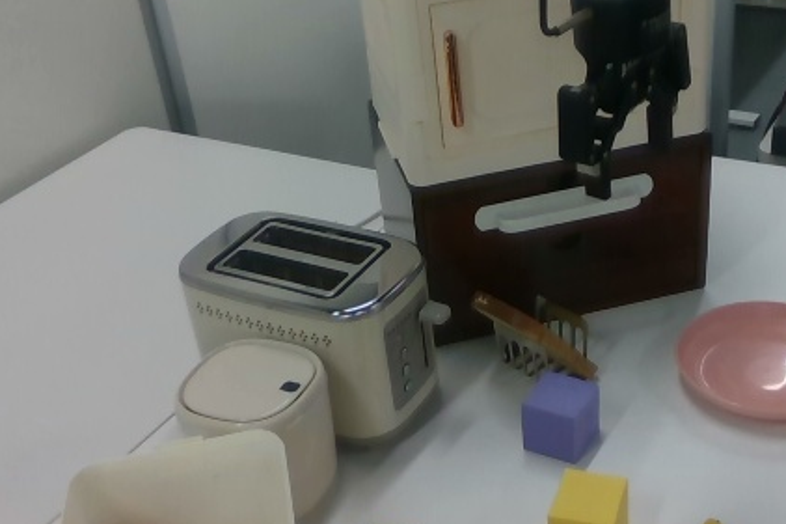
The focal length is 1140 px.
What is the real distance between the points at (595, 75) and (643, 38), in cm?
4.8
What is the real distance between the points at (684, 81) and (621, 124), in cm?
9.9
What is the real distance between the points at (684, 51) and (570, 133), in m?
0.134
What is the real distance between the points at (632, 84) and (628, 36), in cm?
4.6
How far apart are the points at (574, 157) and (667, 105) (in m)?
0.122
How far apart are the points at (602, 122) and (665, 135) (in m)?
0.099
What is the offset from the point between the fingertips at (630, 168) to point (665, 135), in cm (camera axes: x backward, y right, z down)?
-1.4, 3.2, -3.0
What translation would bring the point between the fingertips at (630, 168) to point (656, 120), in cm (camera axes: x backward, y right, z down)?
-1.3, 2.4, -4.2
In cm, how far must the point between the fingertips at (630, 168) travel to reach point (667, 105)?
6.1
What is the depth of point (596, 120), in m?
0.884
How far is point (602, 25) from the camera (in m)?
0.837
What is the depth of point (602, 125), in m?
0.880
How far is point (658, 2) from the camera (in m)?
0.832
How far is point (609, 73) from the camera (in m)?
0.859
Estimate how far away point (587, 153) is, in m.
0.865
